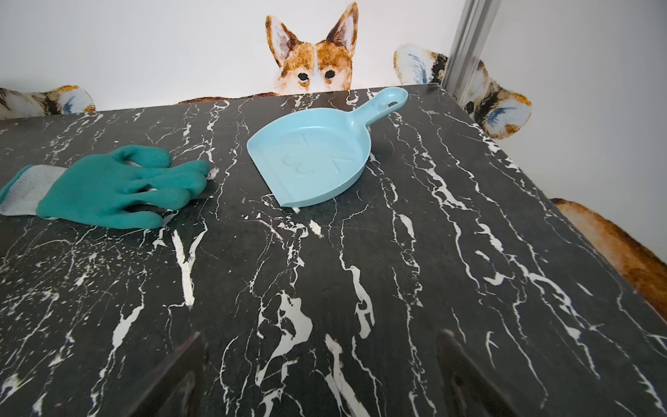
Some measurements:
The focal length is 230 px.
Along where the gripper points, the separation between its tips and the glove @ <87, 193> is 152 mm.
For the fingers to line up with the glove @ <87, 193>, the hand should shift 240 mm to the left.
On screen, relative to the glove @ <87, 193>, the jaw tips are lower.
